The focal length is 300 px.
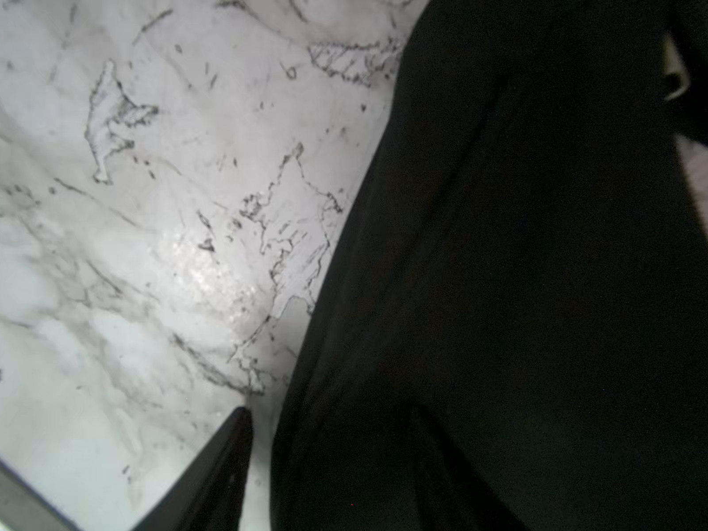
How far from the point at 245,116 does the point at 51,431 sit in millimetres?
111

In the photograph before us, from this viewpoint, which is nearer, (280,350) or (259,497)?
(259,497)

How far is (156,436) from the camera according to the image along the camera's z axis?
0.301ft

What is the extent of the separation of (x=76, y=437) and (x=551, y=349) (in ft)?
0.481

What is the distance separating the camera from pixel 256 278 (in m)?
0.087

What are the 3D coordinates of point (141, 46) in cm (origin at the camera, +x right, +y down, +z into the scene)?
(-5.8, -5.6, 7.5)

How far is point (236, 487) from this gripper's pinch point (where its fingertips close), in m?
0.040

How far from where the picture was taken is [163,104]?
0.256ft

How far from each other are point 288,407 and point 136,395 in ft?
0.164

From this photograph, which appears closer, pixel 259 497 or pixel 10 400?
pixel 259 497

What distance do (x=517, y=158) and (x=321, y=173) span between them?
5.3 cm

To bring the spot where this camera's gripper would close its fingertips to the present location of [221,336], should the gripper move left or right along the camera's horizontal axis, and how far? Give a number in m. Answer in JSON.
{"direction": "left", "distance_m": 0.034}

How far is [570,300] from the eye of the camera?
8.7 centimetres

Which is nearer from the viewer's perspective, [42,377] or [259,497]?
[259,497]

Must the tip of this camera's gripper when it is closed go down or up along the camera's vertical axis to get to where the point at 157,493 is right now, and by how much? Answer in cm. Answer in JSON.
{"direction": "down", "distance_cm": 2.1}

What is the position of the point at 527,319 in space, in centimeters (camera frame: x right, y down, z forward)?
(4.7, 1.4, 8.6)

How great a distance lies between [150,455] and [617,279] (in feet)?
0.488

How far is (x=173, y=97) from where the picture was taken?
0.078 metres

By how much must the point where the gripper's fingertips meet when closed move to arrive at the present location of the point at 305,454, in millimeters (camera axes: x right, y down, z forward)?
(-7, 1, -13)

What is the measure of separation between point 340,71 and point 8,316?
0.395 ft

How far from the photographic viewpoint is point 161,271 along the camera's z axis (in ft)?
0.277

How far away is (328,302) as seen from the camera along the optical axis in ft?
0.270

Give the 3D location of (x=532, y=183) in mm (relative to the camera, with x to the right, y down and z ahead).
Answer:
(47, -21, 82)

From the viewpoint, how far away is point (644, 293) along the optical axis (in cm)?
9.0

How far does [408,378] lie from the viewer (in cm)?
8.2
